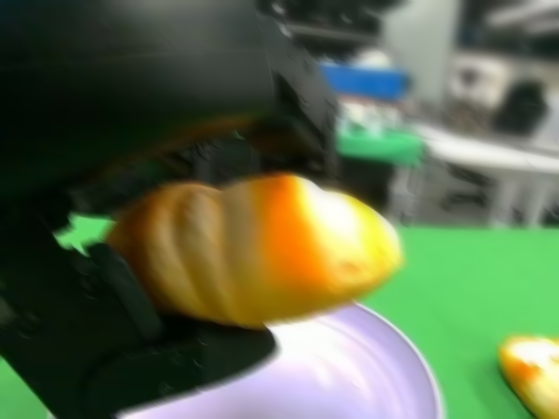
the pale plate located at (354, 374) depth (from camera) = 22.7 centimeters
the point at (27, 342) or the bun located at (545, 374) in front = The point at (27, 342)
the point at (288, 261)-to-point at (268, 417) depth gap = 10.4 centimeters
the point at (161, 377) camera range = 8.6 centimeters
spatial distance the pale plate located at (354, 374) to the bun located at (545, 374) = 10.9 centimeters
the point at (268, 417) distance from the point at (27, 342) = 15.5 centimeters
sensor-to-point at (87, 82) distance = 5.9 centimeters
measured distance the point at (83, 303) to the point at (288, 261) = 4.5 centimeters
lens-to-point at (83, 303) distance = 7.6 centimeters
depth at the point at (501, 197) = 108.4 centimeters
